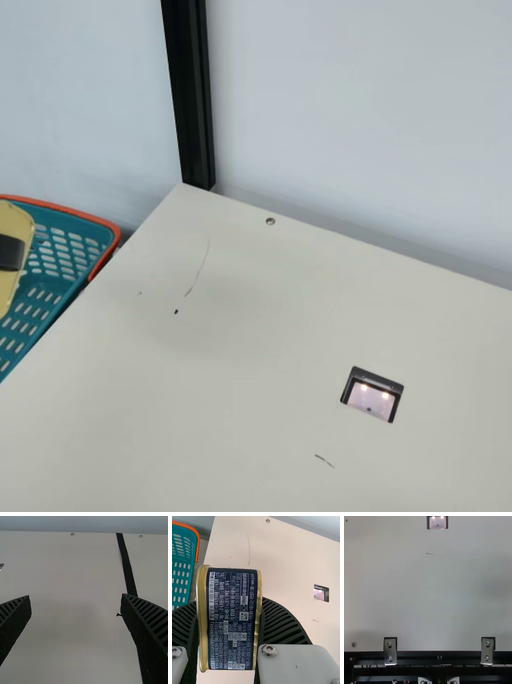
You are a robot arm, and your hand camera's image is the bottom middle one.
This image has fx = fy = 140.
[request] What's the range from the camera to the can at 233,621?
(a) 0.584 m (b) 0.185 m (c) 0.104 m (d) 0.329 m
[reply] c
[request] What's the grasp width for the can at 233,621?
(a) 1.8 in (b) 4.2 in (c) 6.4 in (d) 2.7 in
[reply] a
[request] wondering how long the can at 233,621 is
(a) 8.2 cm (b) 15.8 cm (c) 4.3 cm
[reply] a
